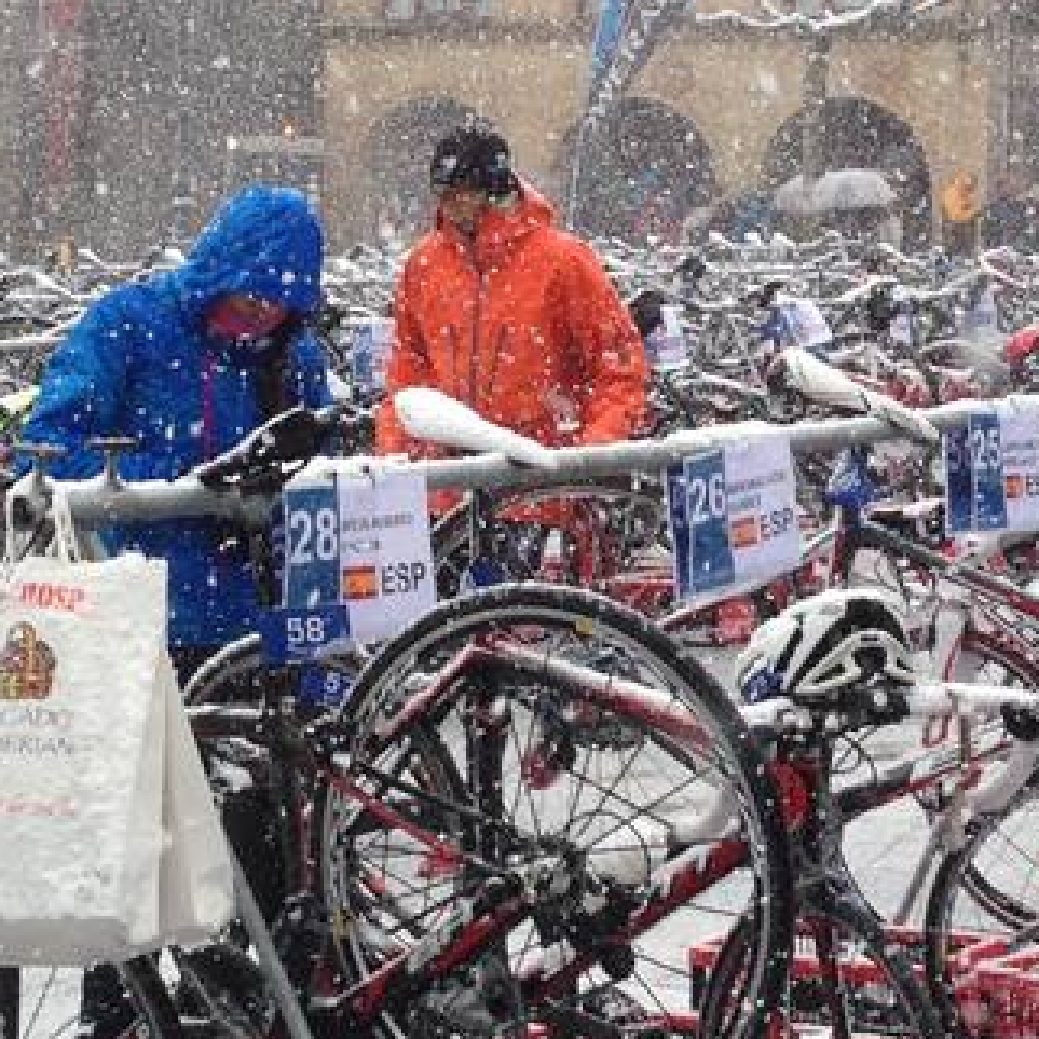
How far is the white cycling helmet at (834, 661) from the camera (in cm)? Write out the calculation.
Endpoints: (740, 654), (912, 654)
Physical size ≈ 25.0 cm
Size in the image = 912 − 740 = 172 px
Focal length ≈ 3550 px
Distance from the camera = focal length × physical size / size in the image = 3550 × 25.0 / 172 = 516.0 cm
